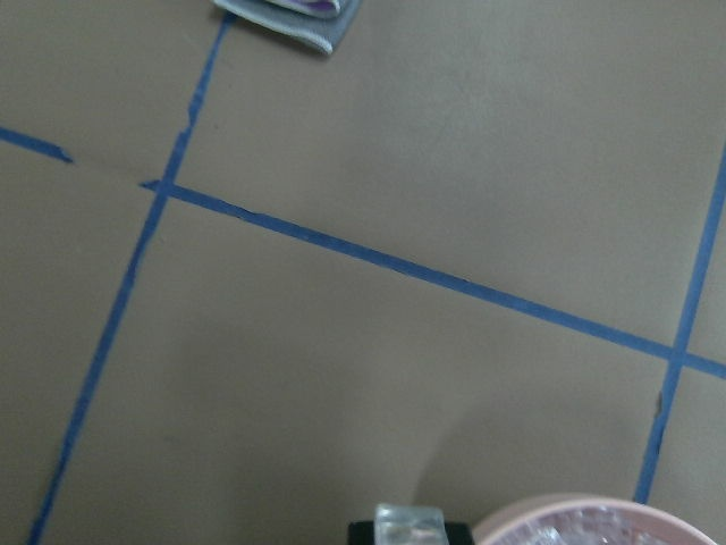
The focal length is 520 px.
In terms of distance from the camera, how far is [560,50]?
41.3cm

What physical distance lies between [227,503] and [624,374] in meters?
0.303

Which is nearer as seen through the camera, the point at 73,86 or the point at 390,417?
the point at 390,417

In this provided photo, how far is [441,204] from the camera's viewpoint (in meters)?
0.399

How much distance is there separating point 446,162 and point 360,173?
6.7cm

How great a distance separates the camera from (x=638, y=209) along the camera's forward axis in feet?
1.310

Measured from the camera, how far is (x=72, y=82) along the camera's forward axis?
408 millimetres

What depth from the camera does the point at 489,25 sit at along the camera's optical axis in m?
0.415

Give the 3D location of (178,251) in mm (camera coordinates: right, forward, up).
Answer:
(-139, 394, 14)

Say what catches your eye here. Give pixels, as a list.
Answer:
- clear ice cube (411,522)

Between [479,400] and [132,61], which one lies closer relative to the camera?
[479,400]

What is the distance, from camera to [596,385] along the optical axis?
384mm

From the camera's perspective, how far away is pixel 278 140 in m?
0.404

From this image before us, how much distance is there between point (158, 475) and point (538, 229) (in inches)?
13.06

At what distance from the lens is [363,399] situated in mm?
382

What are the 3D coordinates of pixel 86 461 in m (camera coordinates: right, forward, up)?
(-0.200, 0.377, -0.137)

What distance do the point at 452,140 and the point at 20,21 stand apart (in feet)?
1.161
